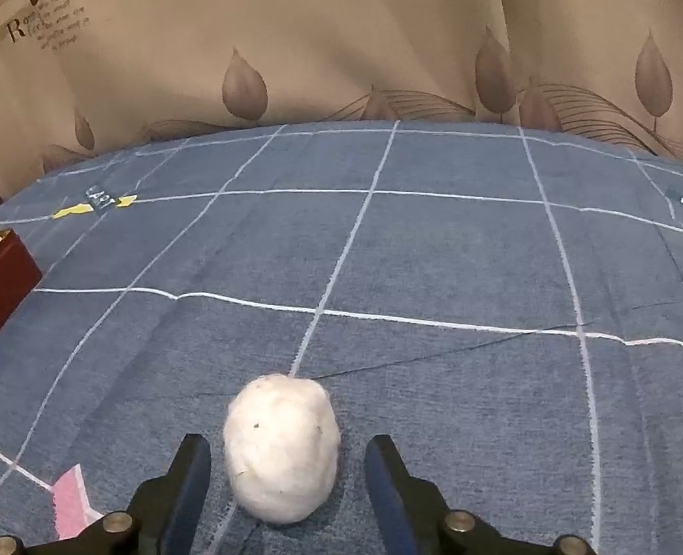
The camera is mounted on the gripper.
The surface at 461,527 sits 0.071 meters from the camera.
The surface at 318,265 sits 0.220 meters from the camera.
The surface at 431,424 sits 0.136 meters from the camera.
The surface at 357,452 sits 0.131 meters from the camera.
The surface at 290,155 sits 0.355 meters from the camera.
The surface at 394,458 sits 0.100 meters from the camera.
